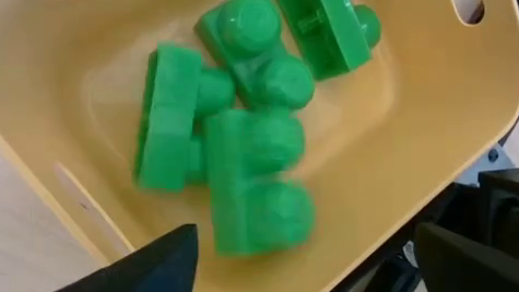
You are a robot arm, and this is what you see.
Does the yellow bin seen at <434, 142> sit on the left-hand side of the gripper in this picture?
no
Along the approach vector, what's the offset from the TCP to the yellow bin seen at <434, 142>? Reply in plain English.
Roughly 7.1 cm ahead of the tips.
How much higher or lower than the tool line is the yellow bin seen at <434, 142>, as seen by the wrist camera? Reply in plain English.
Moving 1.2 cm up aligns it.
